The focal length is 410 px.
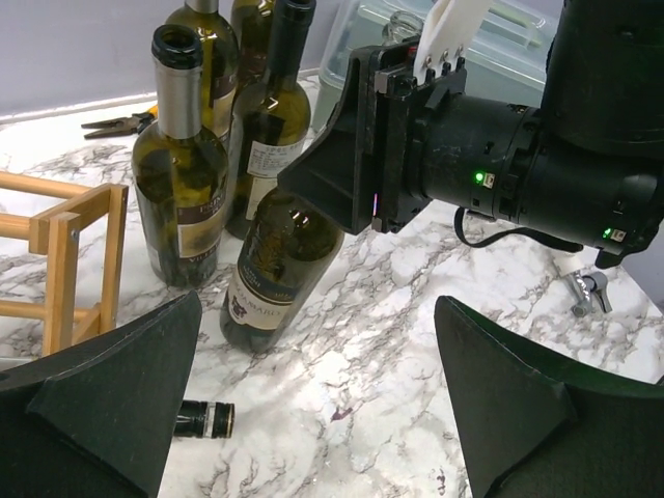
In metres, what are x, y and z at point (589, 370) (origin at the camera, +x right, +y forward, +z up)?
(0.052, 0.082, -0.024)

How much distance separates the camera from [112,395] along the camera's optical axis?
9.1cm

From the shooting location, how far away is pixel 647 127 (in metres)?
0.140

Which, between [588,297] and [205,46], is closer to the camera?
[205,46]

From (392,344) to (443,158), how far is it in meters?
0.349

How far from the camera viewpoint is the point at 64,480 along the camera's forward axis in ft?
0.250

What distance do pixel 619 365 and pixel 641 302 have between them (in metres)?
0.150

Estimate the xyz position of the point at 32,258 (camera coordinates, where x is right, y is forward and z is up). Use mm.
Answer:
(-325, 431, -5)

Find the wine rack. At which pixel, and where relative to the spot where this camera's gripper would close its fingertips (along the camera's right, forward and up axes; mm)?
(72, 254), offset (-142, 79, 19)

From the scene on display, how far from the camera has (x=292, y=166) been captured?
0.881ft

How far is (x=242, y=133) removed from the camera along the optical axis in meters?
0.370

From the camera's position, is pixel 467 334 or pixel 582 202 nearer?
pixel 467 334

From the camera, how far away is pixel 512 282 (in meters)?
0.616

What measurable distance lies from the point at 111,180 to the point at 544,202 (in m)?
0.496

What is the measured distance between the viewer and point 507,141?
185mm

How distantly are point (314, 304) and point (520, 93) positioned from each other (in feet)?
1.236

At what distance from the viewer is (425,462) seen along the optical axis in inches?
17.79

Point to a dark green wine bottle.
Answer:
(277, 260)
